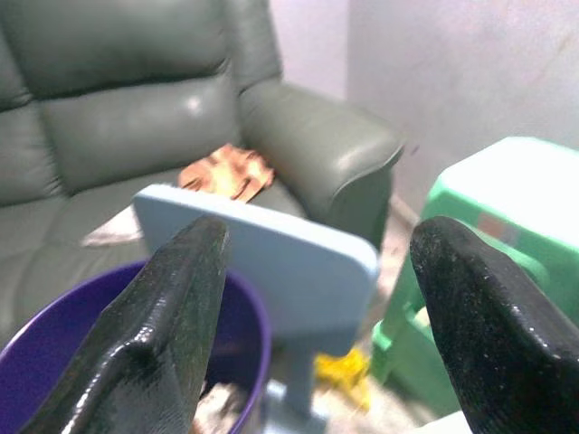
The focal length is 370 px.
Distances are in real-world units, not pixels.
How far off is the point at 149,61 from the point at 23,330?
789 millimetres

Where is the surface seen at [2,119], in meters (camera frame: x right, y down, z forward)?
(-0.749, -0.243, 0.949)

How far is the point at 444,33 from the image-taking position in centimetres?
95.3

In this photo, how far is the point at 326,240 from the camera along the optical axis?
42.2 centimetres

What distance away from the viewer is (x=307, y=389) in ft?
1.876

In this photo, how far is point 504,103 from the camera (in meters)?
0.841

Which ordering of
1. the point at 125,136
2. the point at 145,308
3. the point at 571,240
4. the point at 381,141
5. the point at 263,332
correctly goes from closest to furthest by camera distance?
the point at 145,308 < the point at 263,332 < the point at 571,240 < the point at 381,141 < the point at 125,136

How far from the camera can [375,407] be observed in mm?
879

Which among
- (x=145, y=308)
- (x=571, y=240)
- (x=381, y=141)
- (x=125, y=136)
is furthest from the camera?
(x=125, y=136)

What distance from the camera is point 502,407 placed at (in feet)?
0.201

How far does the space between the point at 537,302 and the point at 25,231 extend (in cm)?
102.5

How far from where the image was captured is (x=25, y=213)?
2.981 feet

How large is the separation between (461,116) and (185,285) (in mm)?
1050

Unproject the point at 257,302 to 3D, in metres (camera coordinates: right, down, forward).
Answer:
(-0.036, 0.100, 0.409)

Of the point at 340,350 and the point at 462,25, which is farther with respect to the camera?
the point at 462,25

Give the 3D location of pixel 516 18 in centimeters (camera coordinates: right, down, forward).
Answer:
(48.0, -41.3, 77.4)

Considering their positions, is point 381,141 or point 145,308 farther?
point 381,141

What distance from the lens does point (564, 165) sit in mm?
607

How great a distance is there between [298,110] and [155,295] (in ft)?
2.966

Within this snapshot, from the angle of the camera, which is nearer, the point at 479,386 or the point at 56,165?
the point at 479,386

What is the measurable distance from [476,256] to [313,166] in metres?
0.732

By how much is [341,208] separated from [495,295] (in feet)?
2.344

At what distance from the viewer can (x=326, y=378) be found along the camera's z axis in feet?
3.032
